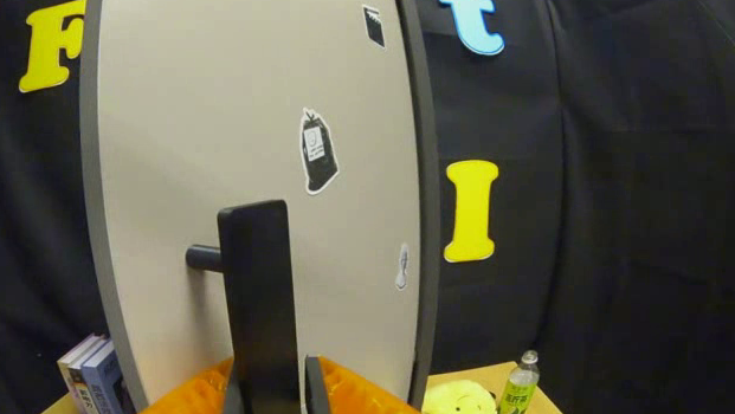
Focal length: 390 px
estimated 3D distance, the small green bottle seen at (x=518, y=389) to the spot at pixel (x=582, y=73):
94.7cm
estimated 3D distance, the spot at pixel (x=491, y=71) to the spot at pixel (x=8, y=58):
137.9cm
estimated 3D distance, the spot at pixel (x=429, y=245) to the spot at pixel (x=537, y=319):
94.4cm
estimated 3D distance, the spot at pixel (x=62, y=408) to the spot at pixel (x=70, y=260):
44.1cm
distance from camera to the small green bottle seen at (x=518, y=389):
61.3cm
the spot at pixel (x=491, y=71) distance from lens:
99.4cm
